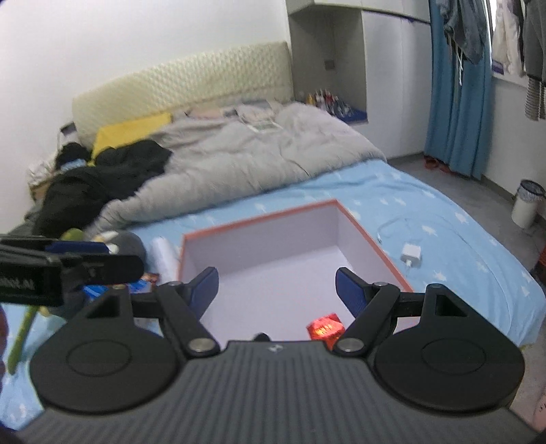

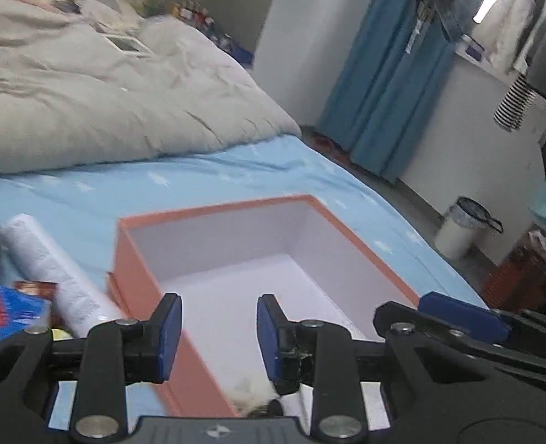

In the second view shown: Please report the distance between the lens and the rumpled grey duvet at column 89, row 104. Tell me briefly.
About 63.0 cm.
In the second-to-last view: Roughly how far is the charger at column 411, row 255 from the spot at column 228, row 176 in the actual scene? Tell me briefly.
They're about 51.1 cm apart.
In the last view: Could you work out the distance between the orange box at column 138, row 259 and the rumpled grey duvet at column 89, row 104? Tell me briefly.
37.9 cm
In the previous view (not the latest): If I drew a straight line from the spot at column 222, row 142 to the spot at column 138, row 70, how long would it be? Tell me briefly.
Just about 131.1 cm.
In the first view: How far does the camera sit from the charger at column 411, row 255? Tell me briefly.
Estimated at 45.3 cm.
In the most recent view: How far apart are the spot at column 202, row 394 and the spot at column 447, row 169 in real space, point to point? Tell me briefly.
Just about 224.4 cm.
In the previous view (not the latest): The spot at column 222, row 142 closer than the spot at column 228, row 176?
No
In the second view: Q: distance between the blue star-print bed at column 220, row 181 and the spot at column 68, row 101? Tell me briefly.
Approximately 31.7 cm.
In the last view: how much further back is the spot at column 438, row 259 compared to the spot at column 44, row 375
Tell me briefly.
Looks like 78.5 cm.
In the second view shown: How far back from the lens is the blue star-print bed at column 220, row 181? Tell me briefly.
77.1 cm or so.
